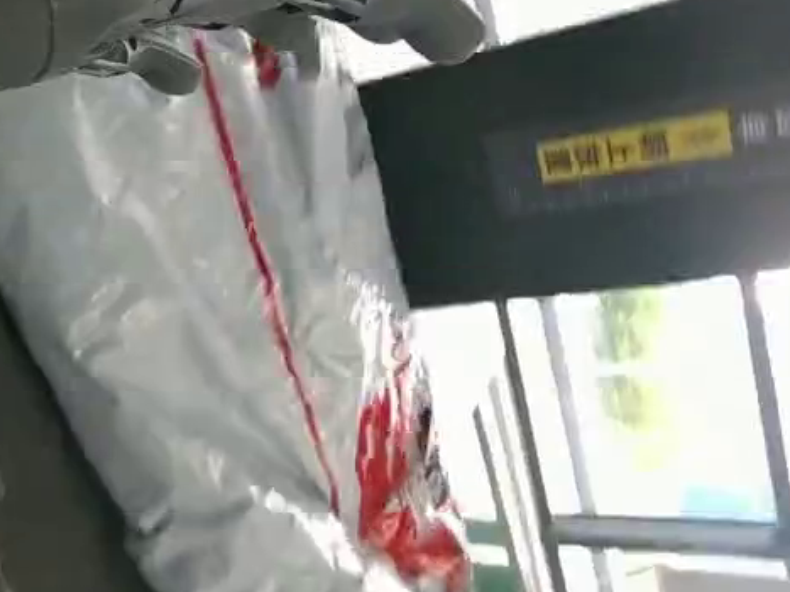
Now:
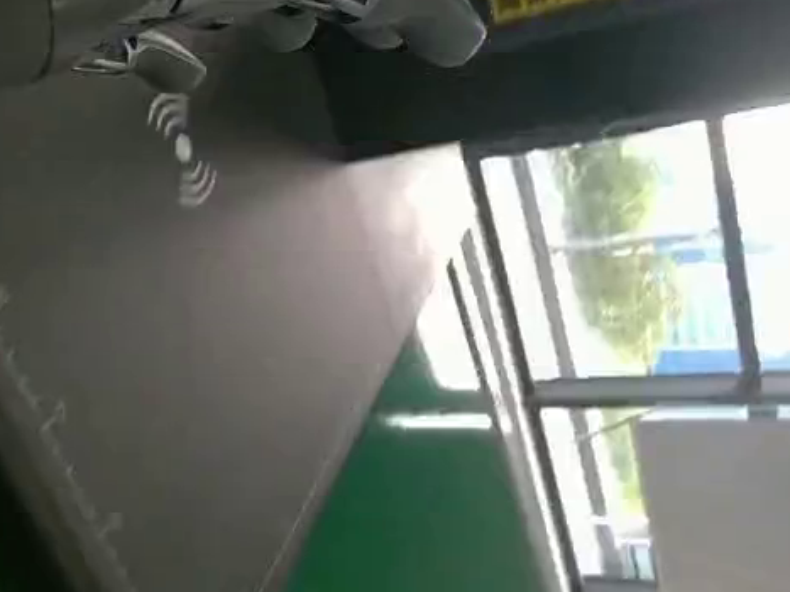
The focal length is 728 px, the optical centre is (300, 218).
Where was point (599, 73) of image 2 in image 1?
[655, 242]
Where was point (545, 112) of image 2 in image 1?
[586, 273]
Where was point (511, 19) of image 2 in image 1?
[560, 180]
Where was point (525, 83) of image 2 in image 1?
[574, 246]
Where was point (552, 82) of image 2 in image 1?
[603, 247]
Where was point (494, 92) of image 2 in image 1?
[541, 252]
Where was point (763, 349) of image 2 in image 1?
out of view
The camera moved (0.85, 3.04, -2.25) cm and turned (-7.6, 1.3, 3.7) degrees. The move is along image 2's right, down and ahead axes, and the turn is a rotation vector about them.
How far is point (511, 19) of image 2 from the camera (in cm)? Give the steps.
Match in image 1: (560, 180)
Lens distortion: small
With the camera's turn undone = (560, 180) rotated by (7.6, -1.3, -3.7) degrees = (540, 66)
Disparity in y = 66 - 19 = 47 px
Pixels from centre = 66 - 218 = -152 px
Depth = (focal length * move down - pixels from centre * move ahead) / disparity = (728 * 3.04 - (-152) * (-2.25)) / 47 = (2213.12 - 342) / 47 = 1871.12 / 47 = 39.8 cm
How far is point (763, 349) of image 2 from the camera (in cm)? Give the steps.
Match in image 1: out of view, so can't triangulate
Depth by eye ~ 200.0 cm
